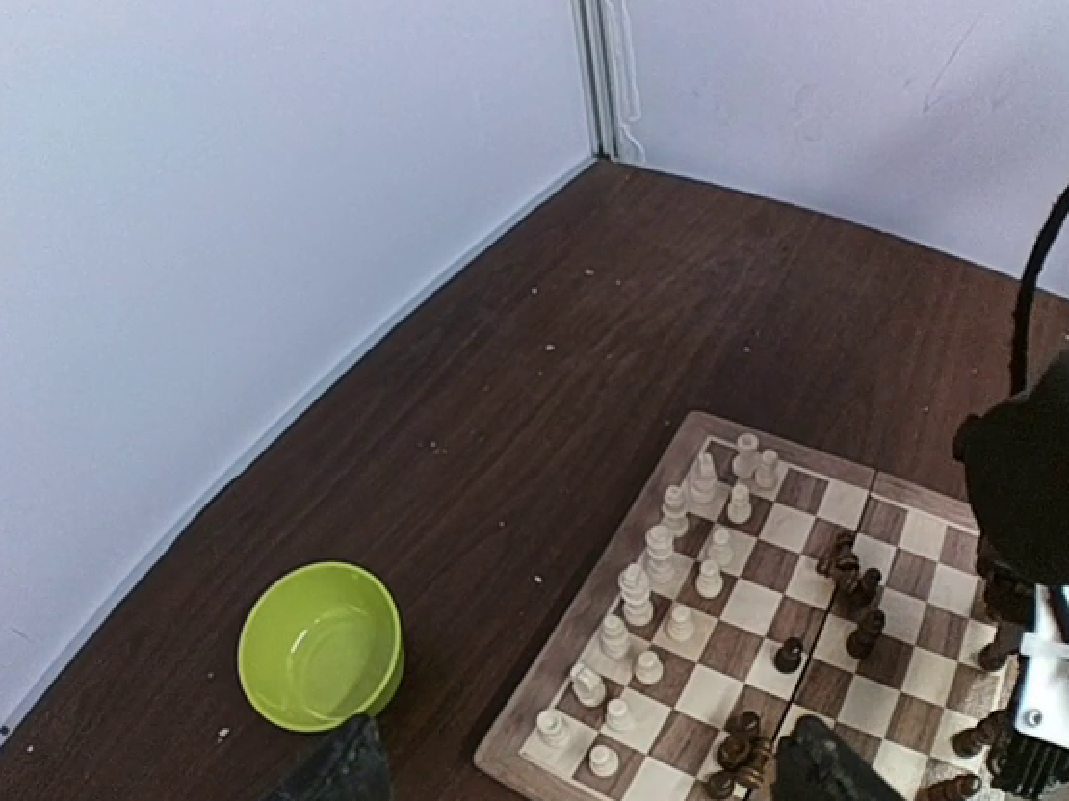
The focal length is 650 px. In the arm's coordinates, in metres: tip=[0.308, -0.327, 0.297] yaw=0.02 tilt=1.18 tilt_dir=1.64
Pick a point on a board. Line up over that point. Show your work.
Board: pixel (898, 701)
Spot straight below the gripper: below the image
Offset right in the image ≈ 0.147 m
Offset up in the image ≈ 0.074 m
Image right, in the arm's axes = (cos(yaw), sin(yaw)) = (cos(0.02), sin(0.02)) = (1.000, 0.020)
Image up, in the arm's axes = (-sin(yaw), cos(yaw)) = (-0.020, 1.000)
Move = offset right × image right + offset up × image up = 0.147 × (1.000, 0.020) + 0.074 × (-0.020, 1.000) = (0.146, 0.077) m
Goal = tip + move = (0.308, -0.327) + (0.146, 0.077) = (0.454, -0.250) m
Distance to move = √(0.146² + 0.077²) = 0.165 m
Lined up to begin with (within 0.02 m)? 0.165 ≥ 0.02, so no
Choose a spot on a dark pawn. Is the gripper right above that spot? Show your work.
Dark pawn: pixel (786, 659)
Spot straight below the gripper: below the image
Offset right in the image ≈ 0.082 m
Offset up in the image ≈ 0.103 m
Image right, in the arm's axes = (cos(yaw), sin(yaw)) = (cos(0.02), sin(0.02)) = (1.000, 0.020)
Image up, in the arm's axes = (-sin(yaw), cos(yaw)) = (-0.020, 1.000)
Move = offset right × image right + offset up × image up = 0.082 × (1.000, 0.020) + 0.103 × (-0.020, 1.000) = (0.080, 0.105) m
Goal = tip + move = (0.308, -0.327) + (0.080, 0.105) = (0.388, -0.222) m
Distance to move = √(0.080² + 0.105²) = 0.132 m
Lined up (within 0.02 m)? 0.132 ≥ 0.02, so no
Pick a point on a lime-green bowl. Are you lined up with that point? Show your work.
Lime-green bowl: pixel (320, 647)
Spot straight below the gripper: below the image
Offset right in the image ≈ -0.212 m
Offset up in the image ≈ 0.131 m
Image right, in the arm's axes = (cos(yaw), sin(yaw)) = (cos(0.02), sin(0.02)) = (1.000, 0.020)
Image up, in the arm's axes = (-sin(yaw), cos(yaw)) = (-0.020, 1.000)
Move = offset right × image right + offset up × image up = -0.212 × (1.000, 0.020) + 0.131 × (-0.020, 1.000) = (-0.215, 0.127) m
Goal = tip + move = (0.308, -0.327) + (-0.215, 0.127) = (0.093, -0.200) m
Distance to move = √((-0.215)² + 0.127²) = 0.250 m
Lined up (within 0.02 m)? 0.250 ≥ 0.02, so no
